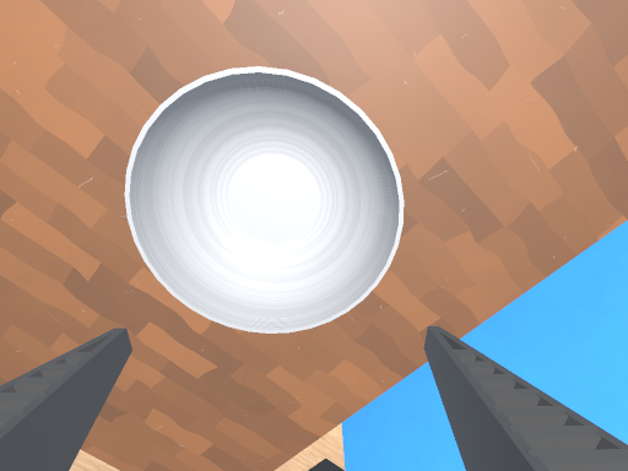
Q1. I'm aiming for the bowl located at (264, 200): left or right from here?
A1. Hmm, left.

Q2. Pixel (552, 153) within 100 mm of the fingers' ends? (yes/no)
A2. No

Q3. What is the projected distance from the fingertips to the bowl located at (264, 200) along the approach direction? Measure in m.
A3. 0.164 m forward.

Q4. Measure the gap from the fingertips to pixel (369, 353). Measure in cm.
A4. Roughly 23.9 cm.

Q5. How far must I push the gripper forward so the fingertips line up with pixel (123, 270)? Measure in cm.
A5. Around 17.0 cm to go.

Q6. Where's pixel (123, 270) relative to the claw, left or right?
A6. I'd say left.

